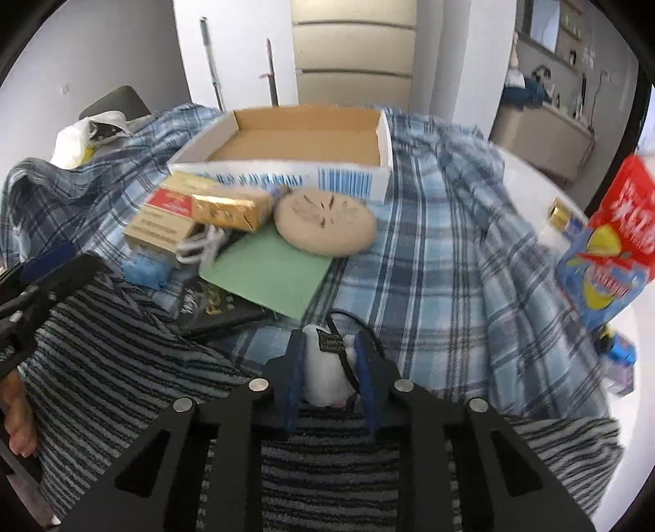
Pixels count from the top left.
Q1. Tell me the distance from the viewpoint to the empty cardboard box near column 286, row 176.
A1. 22.1cm

Q2. Tell me the distance from the viewpoint to the small white plush toy near column 327, row 380.
A2. 10.4cm

Q3. Tell me the distance from the viewpoint to the green sheet near column 265, row 274.
A3. 15.7cm

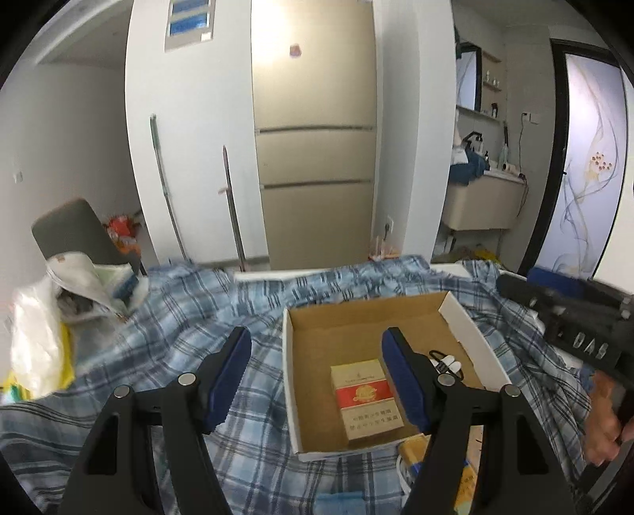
Q4. Tell me the distance from the viewpoint to the red-and-cream packet near column 367, row 398.
A4. 21.3cm

Q5. Tell me the distance from the viewpoint to the cardboard box near column 295, row 432.
A5. 17.0cm

Q6. Tell me the distance from the viewpoint to the spot at column 449, row 241.
A6. 184.6cm

